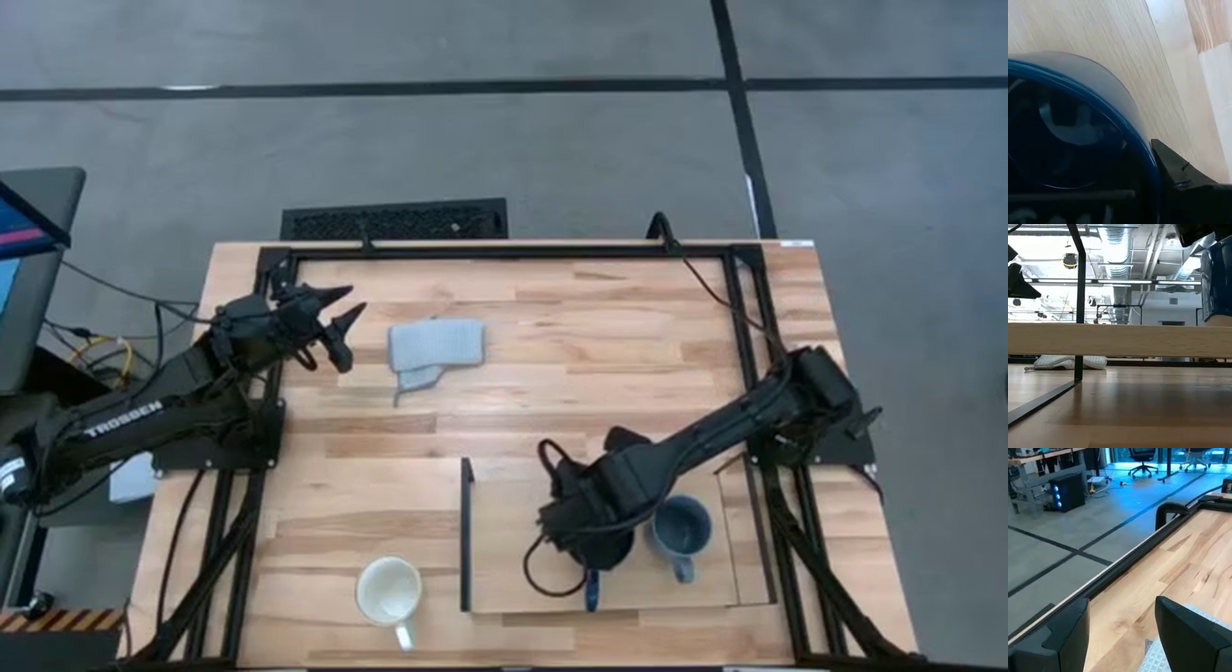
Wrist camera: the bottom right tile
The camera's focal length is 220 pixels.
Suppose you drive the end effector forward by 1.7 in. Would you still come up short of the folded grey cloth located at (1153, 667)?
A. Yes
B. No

A.

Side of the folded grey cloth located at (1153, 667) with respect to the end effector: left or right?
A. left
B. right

B.

